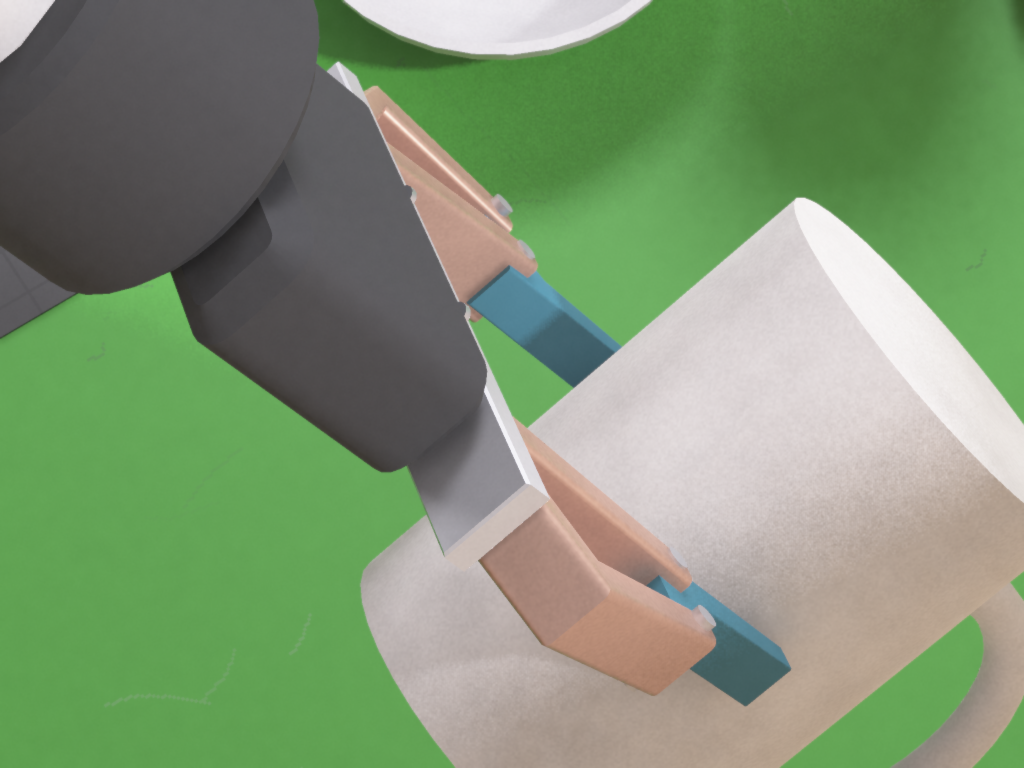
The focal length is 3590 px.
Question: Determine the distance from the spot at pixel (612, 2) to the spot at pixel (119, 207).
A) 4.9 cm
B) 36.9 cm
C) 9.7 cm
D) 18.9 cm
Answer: B

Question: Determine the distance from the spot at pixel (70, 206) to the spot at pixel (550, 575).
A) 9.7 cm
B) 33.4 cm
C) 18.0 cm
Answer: A

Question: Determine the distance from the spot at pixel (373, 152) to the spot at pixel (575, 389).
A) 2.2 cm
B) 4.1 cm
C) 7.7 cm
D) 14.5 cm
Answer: C

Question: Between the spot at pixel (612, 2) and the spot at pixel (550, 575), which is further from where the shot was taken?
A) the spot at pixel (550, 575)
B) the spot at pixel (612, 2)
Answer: B

